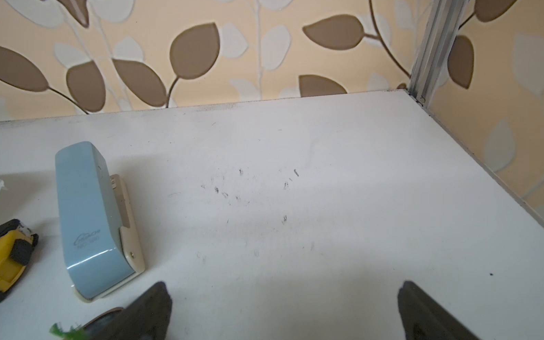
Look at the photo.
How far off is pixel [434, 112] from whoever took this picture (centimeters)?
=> 43.4cm.
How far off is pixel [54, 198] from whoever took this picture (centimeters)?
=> 29.4cm.
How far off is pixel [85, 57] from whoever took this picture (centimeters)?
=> 42.5cm.
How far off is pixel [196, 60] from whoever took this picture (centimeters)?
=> 43.0cm.
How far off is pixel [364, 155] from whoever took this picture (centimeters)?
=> 30.7cm.
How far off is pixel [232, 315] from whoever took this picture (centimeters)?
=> 18.3cm.
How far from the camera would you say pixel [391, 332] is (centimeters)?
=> 16.5cm.
